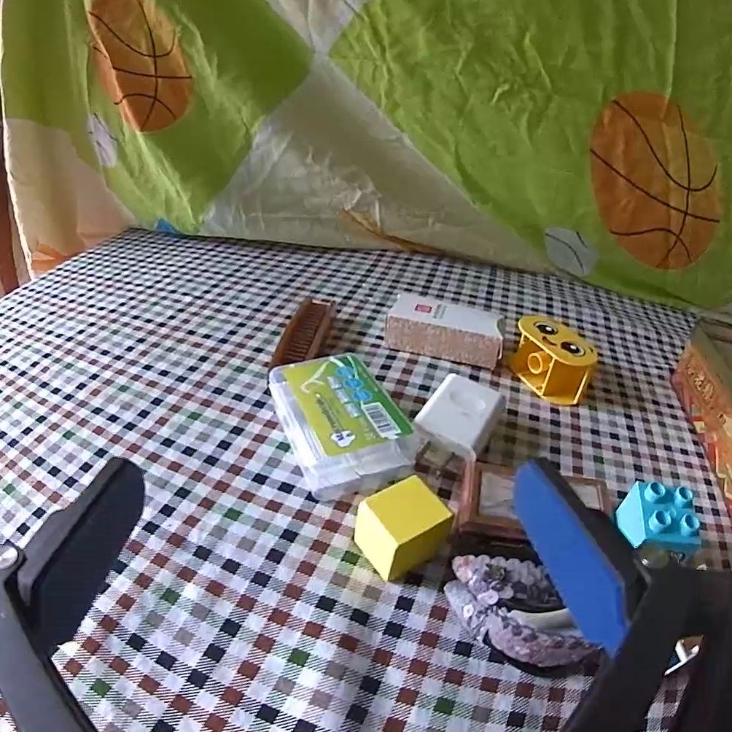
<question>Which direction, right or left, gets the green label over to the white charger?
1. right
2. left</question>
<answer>1</answer>
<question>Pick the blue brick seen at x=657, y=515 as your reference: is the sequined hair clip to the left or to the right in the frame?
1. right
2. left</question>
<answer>2</answer>
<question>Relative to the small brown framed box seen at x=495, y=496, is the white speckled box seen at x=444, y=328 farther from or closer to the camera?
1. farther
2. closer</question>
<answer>1</answer>
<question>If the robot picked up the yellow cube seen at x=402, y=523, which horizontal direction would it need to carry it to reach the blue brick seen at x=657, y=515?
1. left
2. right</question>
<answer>2</answer>
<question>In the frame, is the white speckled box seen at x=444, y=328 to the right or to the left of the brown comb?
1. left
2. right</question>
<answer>2</answer>
